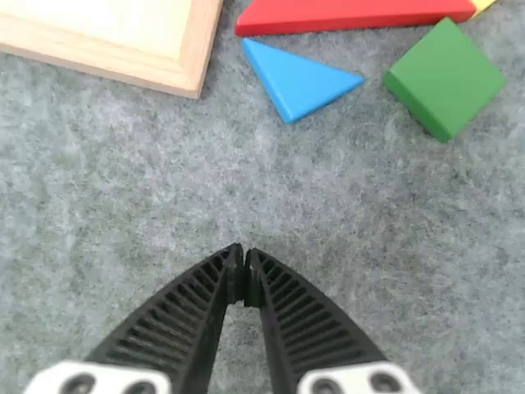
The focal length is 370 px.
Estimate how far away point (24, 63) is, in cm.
13.2
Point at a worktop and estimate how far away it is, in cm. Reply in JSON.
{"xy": [123, 180], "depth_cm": 13.4}
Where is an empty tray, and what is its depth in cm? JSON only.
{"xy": [107, 60], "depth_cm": 12.7}
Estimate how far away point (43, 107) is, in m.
0.132
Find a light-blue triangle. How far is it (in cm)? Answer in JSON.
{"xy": [296, 78], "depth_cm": 13.7}
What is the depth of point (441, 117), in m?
0.142
